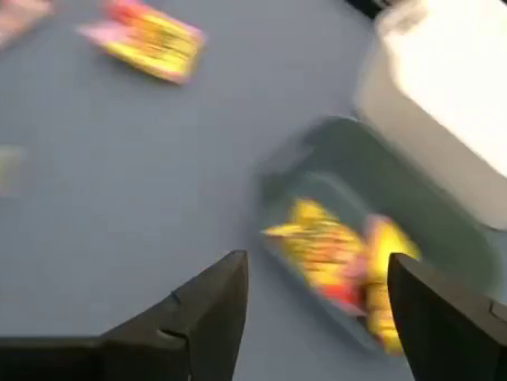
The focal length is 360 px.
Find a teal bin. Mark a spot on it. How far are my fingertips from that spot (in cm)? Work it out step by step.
Where the fingertips would meet: pixel (323, 264), depth ≈ 10.9 cm
Teal bin: pixel (336, 167), depth ≈ 28.0 cm
Ahead = object depth − fingertip depth = 28.0 − 10.9 = 17.1 cm
Right of the fingertips ≈ 2.6 cm
Down from the fingertips ≈ -4.5 cm
Total distance = √(ahead² + right² + down²) = √(17.1² + 2.6² + (-4.5)²) = 17.9 cm
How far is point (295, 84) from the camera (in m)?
0.332
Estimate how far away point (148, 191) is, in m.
0.256
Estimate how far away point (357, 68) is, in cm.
35.9
